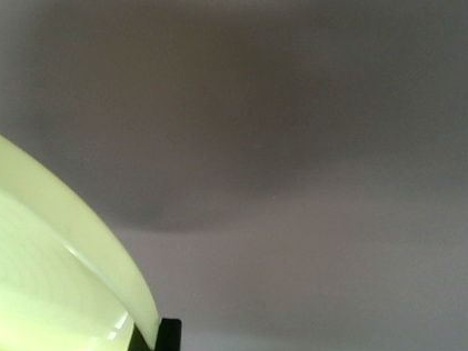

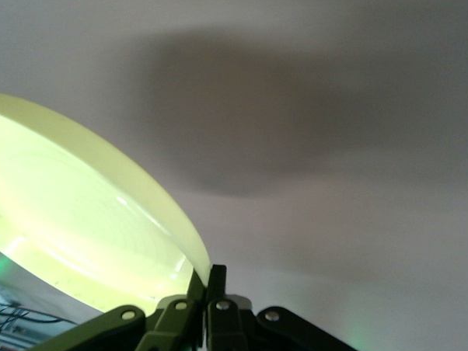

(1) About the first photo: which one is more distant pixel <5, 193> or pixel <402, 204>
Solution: Pixel <402, 204>
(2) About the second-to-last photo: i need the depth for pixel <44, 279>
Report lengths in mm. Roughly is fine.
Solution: Approx. 175 mm
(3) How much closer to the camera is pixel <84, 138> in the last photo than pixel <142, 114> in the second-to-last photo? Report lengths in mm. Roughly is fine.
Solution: 169 mm
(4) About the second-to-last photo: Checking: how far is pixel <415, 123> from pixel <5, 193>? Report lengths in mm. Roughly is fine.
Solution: Approx. 224 mm
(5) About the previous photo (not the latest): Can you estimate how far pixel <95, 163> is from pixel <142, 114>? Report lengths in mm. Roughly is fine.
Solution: Approx. 64 mm
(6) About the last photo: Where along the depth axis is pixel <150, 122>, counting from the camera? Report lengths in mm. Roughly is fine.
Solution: Approx. 335 mm
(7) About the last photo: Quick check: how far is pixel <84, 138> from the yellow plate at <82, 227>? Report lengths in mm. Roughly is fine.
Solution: Approx. 113 mm
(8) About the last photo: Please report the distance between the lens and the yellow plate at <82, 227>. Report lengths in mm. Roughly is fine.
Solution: Approx. 199 mm
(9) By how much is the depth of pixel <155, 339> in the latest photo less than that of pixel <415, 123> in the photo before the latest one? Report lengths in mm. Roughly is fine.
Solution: 163 mm
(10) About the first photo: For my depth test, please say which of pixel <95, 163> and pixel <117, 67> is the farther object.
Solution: Pixel <95, 163>
